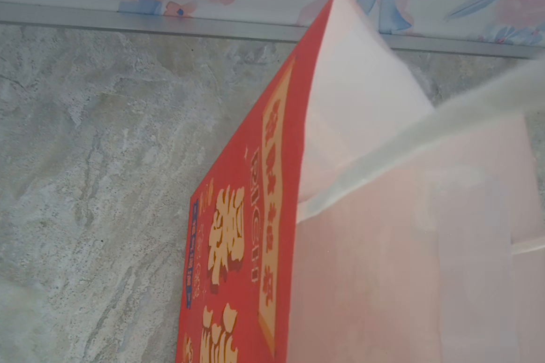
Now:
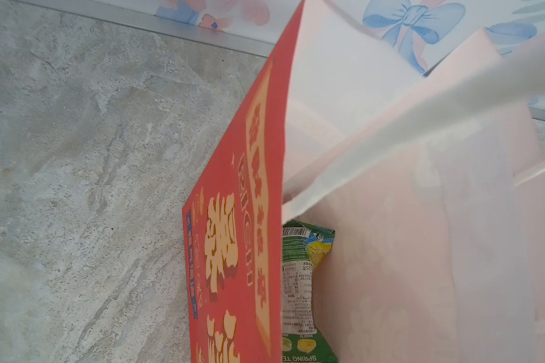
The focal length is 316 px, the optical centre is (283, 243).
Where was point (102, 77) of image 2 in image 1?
[72, 88]
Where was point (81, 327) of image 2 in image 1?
[86, 337]
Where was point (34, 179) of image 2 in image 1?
[20, 203]
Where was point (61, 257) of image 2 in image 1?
[57, 275]
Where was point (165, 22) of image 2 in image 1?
[129, 17]
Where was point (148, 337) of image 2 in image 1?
[149, 340]
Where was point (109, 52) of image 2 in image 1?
[76, 60]
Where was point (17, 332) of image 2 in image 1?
[27, 349]
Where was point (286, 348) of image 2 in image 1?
hidden
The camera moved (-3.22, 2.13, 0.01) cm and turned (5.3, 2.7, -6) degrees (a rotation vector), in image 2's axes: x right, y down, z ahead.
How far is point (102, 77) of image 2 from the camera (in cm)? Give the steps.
Same point in image 1: (72, 88)
Lens distortion: small, but non-square pixels can throw off triangulation
Depth ≈ 35.4 cm
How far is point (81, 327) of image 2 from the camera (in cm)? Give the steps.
Same point in image 1: (86, 337)
Lens distortion: small, but non-square pixels can throw off triangulation
Depth ≈ 30.0 cm
